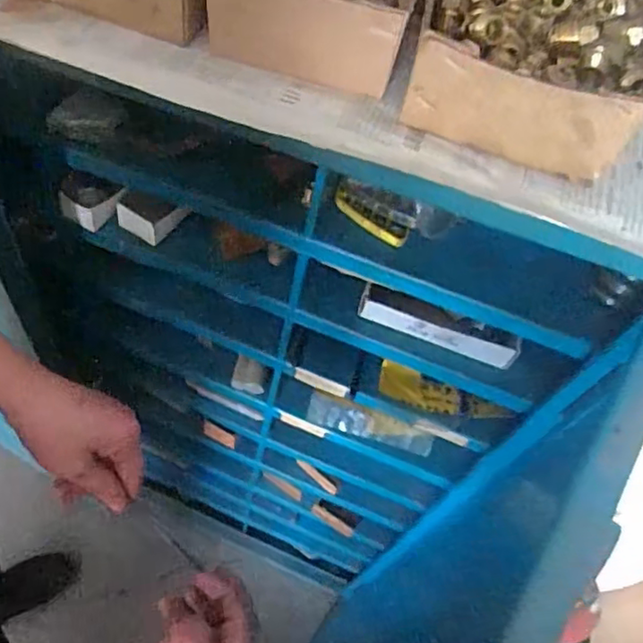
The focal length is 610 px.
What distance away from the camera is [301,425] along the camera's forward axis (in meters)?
0.753

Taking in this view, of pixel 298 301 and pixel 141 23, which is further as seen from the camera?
pixel 298 301

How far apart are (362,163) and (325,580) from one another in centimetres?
110.4

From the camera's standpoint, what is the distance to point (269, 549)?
1.269 meters

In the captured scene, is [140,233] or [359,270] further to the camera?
[140,233]

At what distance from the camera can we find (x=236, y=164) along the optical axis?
0.493 metres

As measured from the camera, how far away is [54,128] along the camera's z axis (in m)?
0.488

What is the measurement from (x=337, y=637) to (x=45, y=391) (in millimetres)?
1014

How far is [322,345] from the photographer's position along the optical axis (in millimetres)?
633

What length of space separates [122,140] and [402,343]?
30.2cm

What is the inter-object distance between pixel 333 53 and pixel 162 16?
11.3cm

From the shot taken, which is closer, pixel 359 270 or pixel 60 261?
pixel 359 270

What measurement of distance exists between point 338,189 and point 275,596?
102.5 centimetres

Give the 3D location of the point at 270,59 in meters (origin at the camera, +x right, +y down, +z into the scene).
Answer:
(-0.033, -0.163, 0.375)

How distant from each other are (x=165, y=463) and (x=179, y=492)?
162mm

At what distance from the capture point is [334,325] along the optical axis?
0.567 meters

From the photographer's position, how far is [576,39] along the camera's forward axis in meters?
0.363

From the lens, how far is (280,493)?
1.022 meters

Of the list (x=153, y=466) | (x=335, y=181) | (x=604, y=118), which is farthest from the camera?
(x=153, y=466)

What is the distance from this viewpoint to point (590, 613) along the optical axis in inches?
49.18

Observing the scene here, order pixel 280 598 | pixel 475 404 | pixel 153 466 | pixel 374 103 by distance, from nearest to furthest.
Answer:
pixel 374 103
pixel 475 404
pixel 153 466
pixel 280 598

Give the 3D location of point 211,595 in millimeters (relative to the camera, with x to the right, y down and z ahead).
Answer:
(-75, 186, 412)

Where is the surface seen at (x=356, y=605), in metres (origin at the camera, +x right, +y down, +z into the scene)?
(0.066, 0.560, 1.229)
